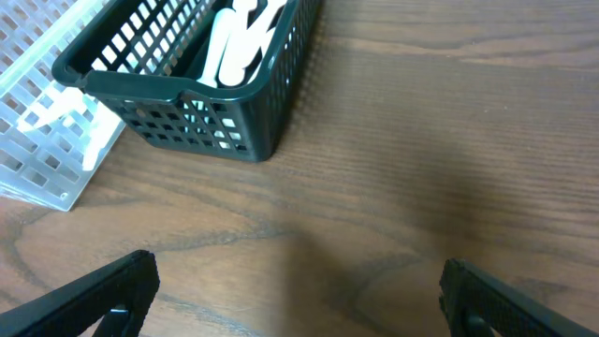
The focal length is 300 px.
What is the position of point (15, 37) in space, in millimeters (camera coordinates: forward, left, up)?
(262, 245, 112)

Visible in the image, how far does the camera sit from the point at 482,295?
0.08m

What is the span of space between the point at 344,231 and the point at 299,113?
4.11 inches

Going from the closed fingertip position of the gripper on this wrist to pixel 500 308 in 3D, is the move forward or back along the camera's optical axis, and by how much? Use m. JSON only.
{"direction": "back", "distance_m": 0.025}

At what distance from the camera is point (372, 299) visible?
17.2 centimetres

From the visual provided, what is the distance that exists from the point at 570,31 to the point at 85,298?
390 millimetres

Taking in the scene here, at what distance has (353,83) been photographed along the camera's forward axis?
0.852 feet

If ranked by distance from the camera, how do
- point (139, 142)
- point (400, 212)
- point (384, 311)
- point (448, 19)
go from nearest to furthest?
point (384, 311)
point (400, 212)
point (139, 142)
point (448, 19)

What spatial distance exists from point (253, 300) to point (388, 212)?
0.10m

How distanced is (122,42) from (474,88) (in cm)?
27.1

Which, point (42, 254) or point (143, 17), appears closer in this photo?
point (42, 254)

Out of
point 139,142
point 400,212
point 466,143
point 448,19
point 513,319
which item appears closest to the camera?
point 513,319

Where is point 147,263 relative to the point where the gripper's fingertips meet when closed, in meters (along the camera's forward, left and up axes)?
(-0.001, 0.046, 0.005)

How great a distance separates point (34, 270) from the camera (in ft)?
0.65

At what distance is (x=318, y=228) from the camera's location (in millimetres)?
196

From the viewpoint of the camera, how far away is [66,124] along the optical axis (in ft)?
0.67

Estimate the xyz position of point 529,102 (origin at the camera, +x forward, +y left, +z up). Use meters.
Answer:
(0.234, -0.181, 0.050)

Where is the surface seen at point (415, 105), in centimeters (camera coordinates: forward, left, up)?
(24.2, -9.5, 5.0)

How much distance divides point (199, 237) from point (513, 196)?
0.21 m

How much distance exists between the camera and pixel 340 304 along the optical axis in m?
0.17

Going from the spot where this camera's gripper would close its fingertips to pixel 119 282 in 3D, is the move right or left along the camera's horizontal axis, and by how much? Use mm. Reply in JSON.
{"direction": "left", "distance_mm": 46}

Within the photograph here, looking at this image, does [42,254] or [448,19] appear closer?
[42,254]

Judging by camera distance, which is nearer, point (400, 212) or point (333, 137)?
point (400, 212)

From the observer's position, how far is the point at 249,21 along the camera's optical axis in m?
0.31

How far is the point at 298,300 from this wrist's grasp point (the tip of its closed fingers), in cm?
9.1

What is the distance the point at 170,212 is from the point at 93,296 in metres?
0.15

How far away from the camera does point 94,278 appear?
0.07 meters
